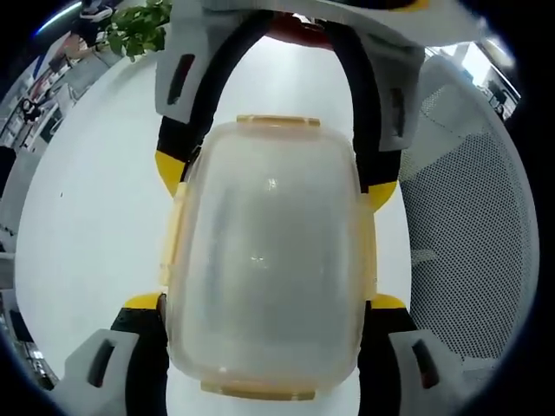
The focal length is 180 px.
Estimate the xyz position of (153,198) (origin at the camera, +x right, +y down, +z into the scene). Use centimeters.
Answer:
(-13.5, -1.2, 17.8)

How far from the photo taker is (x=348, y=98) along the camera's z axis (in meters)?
0.25

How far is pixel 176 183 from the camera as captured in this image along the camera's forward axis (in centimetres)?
11.3

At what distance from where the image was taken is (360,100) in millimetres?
73

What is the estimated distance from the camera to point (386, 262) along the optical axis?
0.15 m

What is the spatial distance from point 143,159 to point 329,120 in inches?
10.24

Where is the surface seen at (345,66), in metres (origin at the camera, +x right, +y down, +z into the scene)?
(0.036, -0.070, 0.064)

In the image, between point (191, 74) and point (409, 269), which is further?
point (409, 269)

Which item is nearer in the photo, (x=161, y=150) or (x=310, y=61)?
(x=161, y=150)

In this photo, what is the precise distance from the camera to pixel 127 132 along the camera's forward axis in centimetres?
22.5

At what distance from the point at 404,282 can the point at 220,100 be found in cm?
33.8

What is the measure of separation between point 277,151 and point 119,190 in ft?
0.70

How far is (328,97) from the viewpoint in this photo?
0.24m

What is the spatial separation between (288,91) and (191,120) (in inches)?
8.82

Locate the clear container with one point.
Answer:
(270, 260)

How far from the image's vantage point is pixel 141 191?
0.18m

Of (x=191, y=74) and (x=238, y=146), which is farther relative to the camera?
(x=238, y=146)

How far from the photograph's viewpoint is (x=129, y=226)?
0.541ft
